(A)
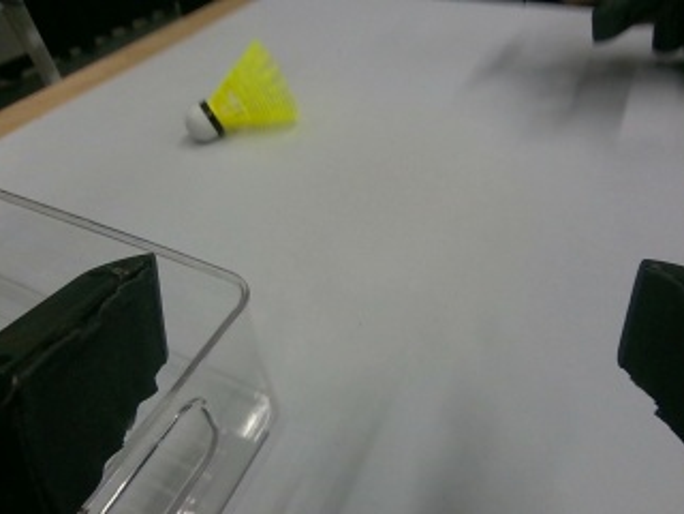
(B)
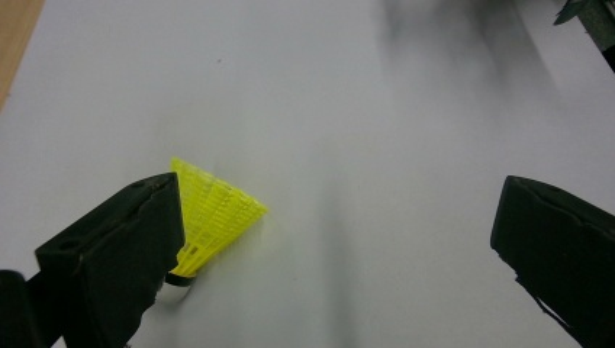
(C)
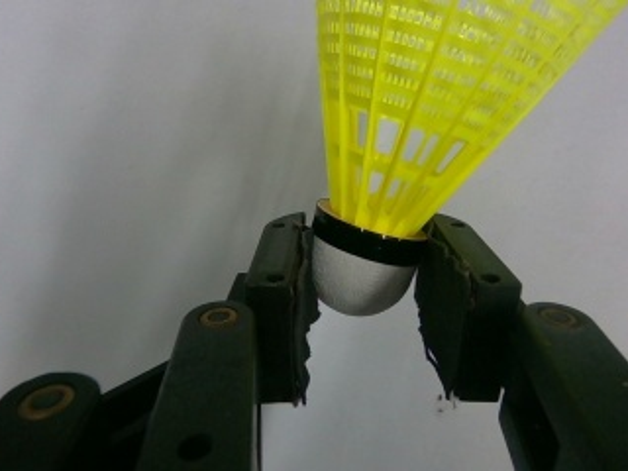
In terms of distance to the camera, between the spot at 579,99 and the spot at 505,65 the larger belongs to the spot at 579,99.
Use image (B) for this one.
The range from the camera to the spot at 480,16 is 28.2 centimeters.
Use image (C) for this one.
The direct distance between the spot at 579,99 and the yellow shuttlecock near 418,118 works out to 12.6 centimeters.
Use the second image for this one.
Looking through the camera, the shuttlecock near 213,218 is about 17.3 centimeters away.
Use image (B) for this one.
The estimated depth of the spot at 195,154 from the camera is 23.6 centimeters.
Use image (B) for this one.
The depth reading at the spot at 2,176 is 23.6 centimeters.
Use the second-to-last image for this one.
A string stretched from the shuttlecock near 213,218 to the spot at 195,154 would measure 8.1 centimeters.
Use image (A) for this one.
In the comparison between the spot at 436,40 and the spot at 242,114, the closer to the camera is the spot at 242,114.
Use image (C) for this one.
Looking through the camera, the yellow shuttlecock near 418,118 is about 7.5 centimeters away.
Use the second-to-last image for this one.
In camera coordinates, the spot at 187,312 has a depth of 18.9 centimeters.
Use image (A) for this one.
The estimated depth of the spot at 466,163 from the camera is 32.4 centimeters.
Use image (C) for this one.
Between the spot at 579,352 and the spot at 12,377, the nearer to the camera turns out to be the spot at 579,352.
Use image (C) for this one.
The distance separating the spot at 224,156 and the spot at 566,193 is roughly 13.1 centimeters.
